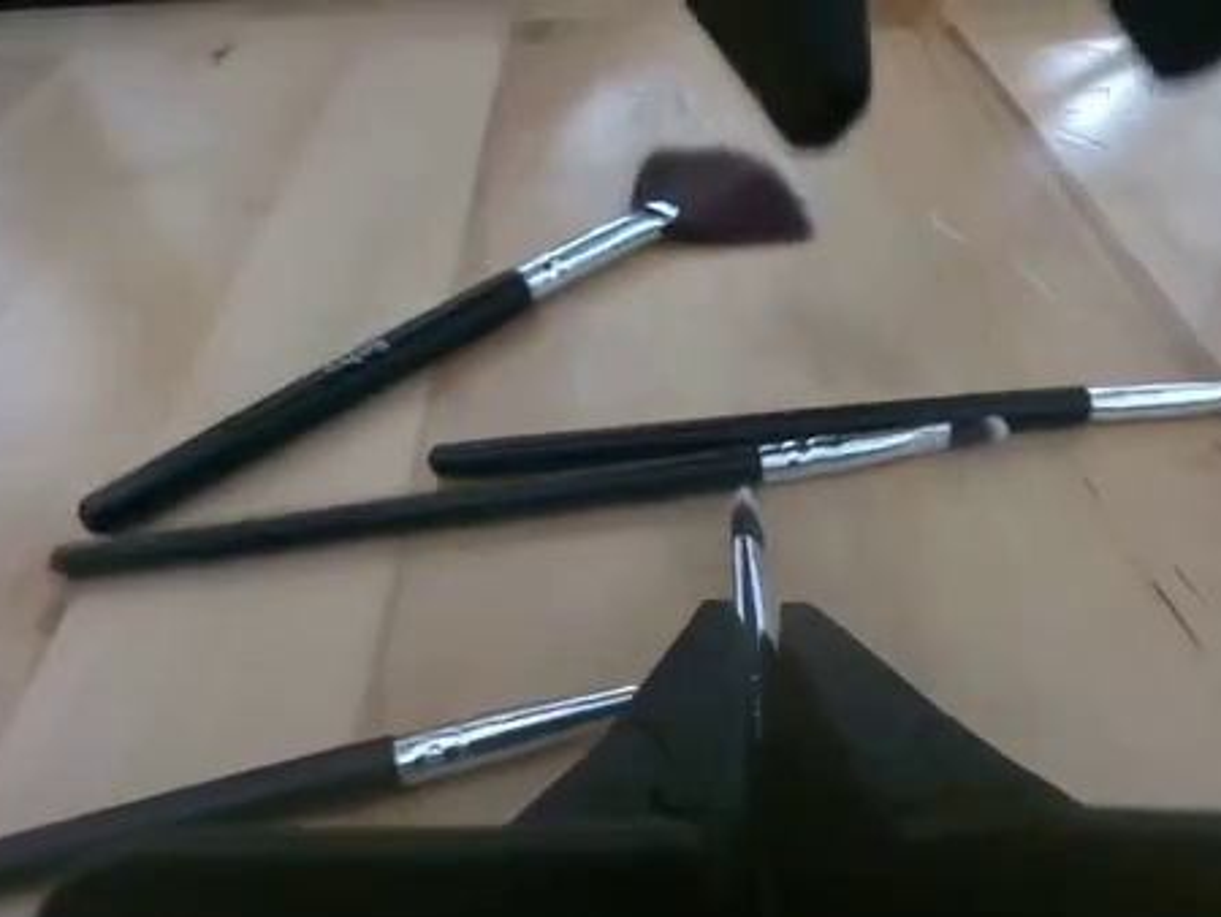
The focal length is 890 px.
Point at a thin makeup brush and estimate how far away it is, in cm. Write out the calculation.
Position in the image: (823, 457)
Edge pixels: (52, 566), (1006, 428)
Size in pixels = sqrt((1006 - 52)**2 + (566 - 428)**2) = 964 px
Real size ~ 18.4 cm
Distance from the camera = focal length * real size / size in pixels = 890 * 18.4 / 964 = 17.0 cm
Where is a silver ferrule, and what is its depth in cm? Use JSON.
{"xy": [630, 231], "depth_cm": 22.7}
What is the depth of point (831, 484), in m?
0.170
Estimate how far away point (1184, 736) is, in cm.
13.2
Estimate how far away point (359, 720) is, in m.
0.143
